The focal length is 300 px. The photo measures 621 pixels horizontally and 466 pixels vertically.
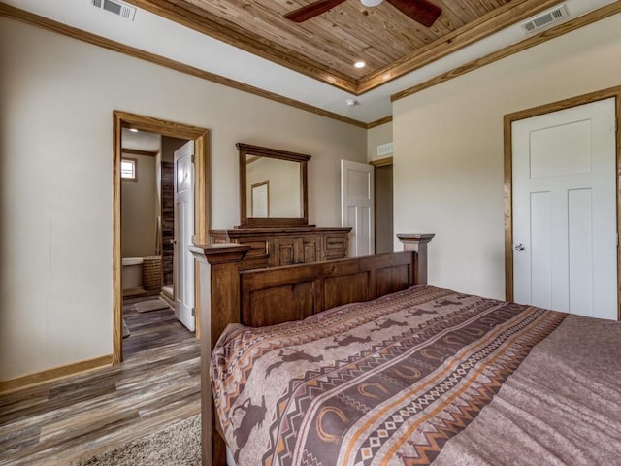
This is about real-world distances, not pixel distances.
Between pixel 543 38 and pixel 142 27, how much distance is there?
336 cm

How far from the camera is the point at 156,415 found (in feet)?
6.11

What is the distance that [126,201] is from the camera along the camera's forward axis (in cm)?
607

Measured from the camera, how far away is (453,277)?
126 inches

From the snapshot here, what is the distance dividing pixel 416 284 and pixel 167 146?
4.62m

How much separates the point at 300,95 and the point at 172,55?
1483 millimetres

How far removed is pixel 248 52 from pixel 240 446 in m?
3.00

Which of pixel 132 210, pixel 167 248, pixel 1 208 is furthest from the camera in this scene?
pixel 132 210

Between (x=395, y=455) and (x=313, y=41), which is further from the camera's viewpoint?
(x=313, y=41)

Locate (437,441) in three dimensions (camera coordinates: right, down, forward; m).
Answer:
(0.28, 0.45, 0.65)

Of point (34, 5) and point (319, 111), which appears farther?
point (319, 111)

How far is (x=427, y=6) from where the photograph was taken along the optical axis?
1870 millimetres

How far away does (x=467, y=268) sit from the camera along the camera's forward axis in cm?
310

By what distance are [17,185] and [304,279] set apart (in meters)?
2.24

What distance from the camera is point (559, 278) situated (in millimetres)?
2520

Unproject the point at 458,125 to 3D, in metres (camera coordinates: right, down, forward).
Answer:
(1.57, -1.13, 3.15)

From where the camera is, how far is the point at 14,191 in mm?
2156

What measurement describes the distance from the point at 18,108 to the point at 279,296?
241 cm

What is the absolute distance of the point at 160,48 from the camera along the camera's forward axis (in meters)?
2.67

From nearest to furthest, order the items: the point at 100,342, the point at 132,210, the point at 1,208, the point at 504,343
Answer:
the point at 504,343 → the point at 1,208 → the point at 100,342 → the point at 132,210

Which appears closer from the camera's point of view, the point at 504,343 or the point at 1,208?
the point at 504,343

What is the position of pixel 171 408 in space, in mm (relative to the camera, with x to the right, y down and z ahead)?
(-902, 1134, 1930)

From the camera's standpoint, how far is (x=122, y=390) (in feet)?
7.01
